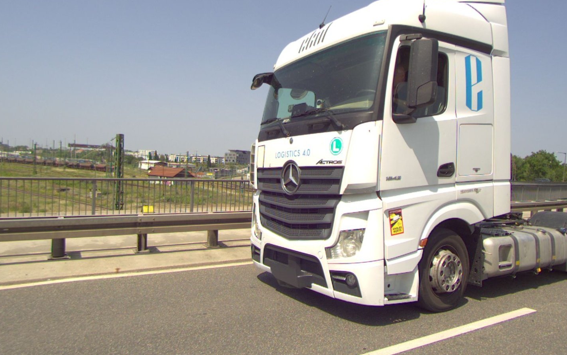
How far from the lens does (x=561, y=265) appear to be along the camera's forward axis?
273 inches

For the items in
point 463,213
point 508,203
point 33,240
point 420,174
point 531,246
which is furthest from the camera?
point 33,240

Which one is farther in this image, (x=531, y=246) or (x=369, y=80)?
(x=369, y=80)

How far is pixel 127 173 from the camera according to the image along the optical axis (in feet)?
29.5

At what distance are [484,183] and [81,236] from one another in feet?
21.4

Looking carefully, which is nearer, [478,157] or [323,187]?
[478,157]

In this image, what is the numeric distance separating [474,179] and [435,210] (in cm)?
84

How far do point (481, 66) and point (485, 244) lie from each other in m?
2.15

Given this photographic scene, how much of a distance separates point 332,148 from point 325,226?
997 mm

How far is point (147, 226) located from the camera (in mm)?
6441

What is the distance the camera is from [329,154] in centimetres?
505

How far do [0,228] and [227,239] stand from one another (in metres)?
3.68

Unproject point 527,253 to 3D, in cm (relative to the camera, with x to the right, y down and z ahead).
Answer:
(333, 99, 558)

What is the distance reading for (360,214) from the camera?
15.5 ft

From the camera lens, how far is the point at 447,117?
463cm

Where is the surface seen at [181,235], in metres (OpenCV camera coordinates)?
(-2.01, 1.09, 7.57)

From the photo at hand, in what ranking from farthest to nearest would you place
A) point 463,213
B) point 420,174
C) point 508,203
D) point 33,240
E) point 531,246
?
1. point 33,240
2. point 531,246
3. point 508,203
4. point 463,213
5. point 420,174

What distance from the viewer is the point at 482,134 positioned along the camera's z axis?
4938 mm

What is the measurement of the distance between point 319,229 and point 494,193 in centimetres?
223

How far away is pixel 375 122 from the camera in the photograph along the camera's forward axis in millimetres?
4588

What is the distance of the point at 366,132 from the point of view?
4.68 meters

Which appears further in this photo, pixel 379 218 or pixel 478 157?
pixel 478 157

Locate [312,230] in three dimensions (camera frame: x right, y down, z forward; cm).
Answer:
(39, 70, 541)
